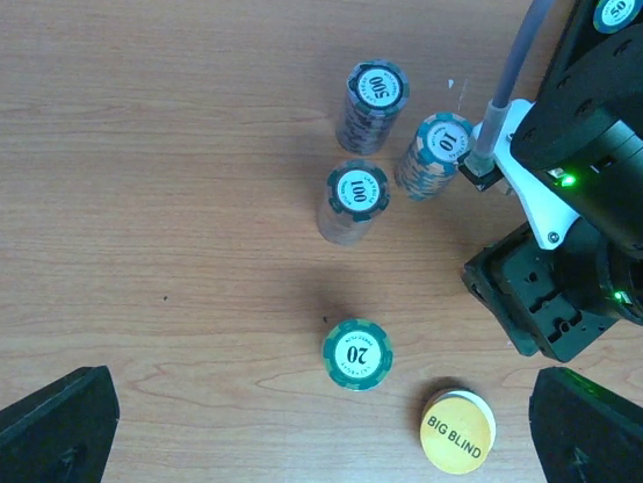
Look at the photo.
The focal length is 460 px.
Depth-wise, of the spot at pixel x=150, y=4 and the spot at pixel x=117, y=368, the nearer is the spot at pixel x=117, y=368.
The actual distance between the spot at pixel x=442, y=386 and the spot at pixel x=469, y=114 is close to 21.2 cm.
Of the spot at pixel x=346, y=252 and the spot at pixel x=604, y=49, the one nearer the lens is the spot at pixel x=604, y=49.
